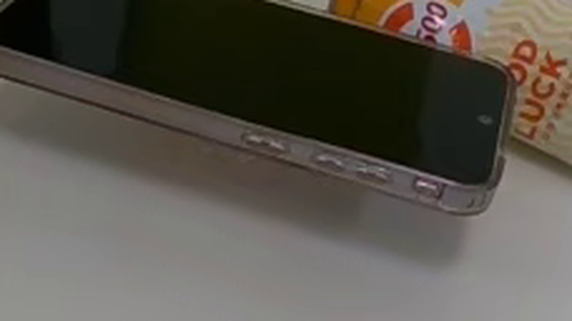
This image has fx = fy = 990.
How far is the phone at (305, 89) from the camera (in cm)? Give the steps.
Actual size ≈ 16.1 cm
Edges: (2, 2), (501, 146)
Apparent size = √((501 − 2)² + (146 − 2)²) = 519 px
Distance from the camera = focal length × actual size ÷ apparent size = 990 × 16.1 ÷ 519 = 30.7 cm
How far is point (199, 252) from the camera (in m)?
0.292
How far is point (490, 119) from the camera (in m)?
0.298
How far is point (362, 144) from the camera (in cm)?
27.8
